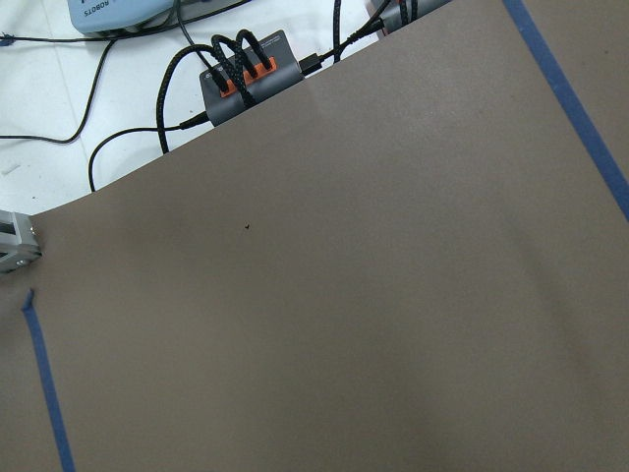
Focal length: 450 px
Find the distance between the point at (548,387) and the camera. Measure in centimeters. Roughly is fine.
approx. 25 cm
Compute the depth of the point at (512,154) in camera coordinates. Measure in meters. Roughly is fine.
approx. 0.28 m
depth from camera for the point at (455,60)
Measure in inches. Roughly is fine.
approx. 12 in
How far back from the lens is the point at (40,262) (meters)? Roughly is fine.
approx. 0.35 m
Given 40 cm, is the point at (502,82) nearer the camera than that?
yes
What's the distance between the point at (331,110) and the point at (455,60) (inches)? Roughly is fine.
approx. 3 in
